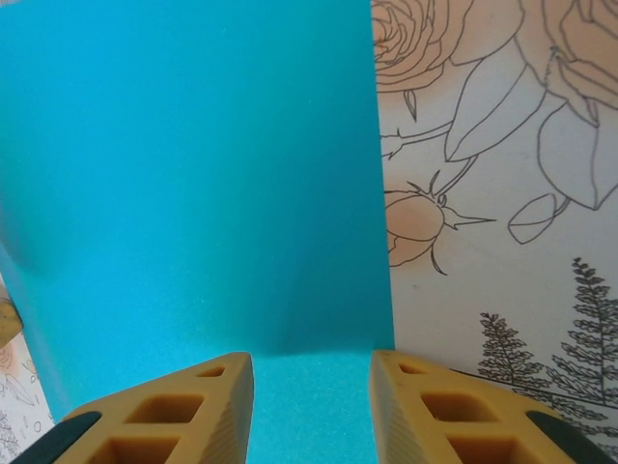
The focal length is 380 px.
Q1. How far is it from pixel (166, 265) over to pixel (123, 101) (inches)? Roughly is fine.
A1. 2

Q2. Distance from pixel (446, 34) to pixel (321, 42) (inches)? Roughly is fine.
A2. 1

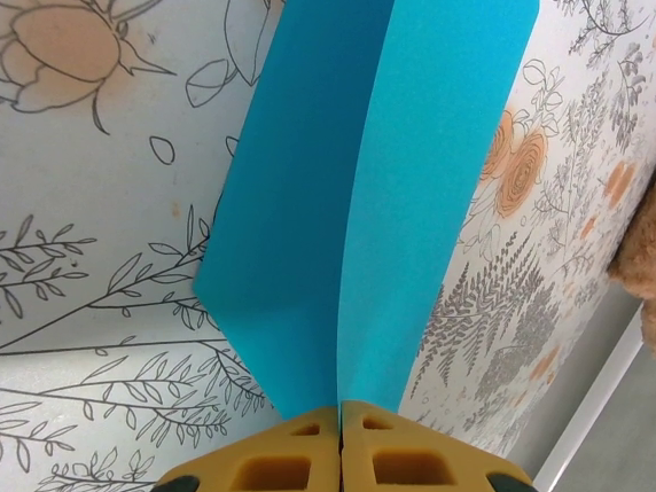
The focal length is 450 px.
Q3. Distance from pixel (328, 452) to pixel (358, 102) (inches)? Roughly is fine.
A3. 2

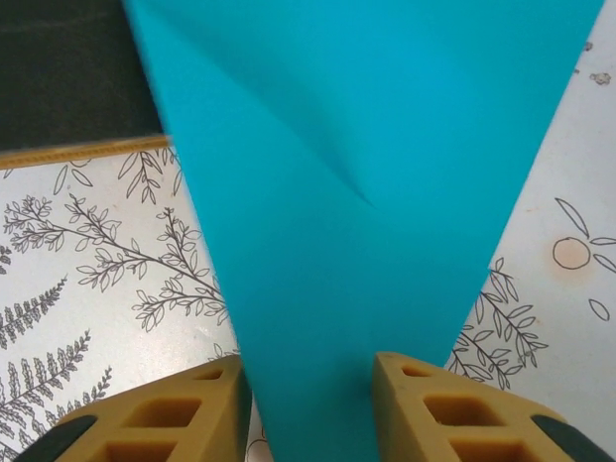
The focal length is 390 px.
Q4. Distance from pixel (439, 161) to pixel (158, 181) (inches)? Roughly is fine.
A4. 3

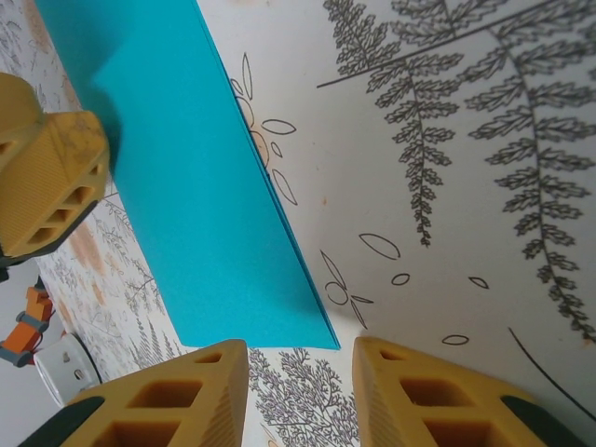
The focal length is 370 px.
Q5. Distance from pixel (370, 209) to pixel (232, 114) (inches)? Roughly is fine.
A5. 2

